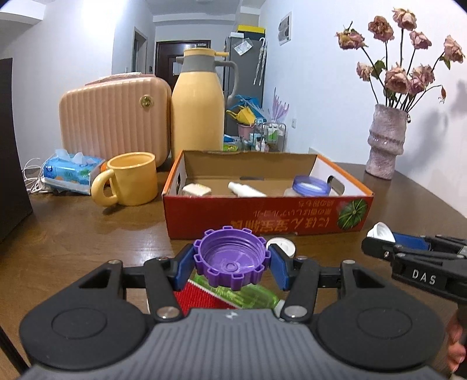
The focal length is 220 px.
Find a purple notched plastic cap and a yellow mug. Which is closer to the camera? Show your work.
Purple notched plastic cap: at (231, 257), depth ≈ 15.2 cm
Yellow mug: at (132, 176), depth ≈ 35.2 cm
Comparison: 15.2 < 35.2
Closer: purple notched plastic cap
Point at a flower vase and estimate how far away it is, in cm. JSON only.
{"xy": [386, 139], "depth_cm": 54.7}
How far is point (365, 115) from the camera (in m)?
0.942
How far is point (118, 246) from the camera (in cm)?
27.5
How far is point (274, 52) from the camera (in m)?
2.228
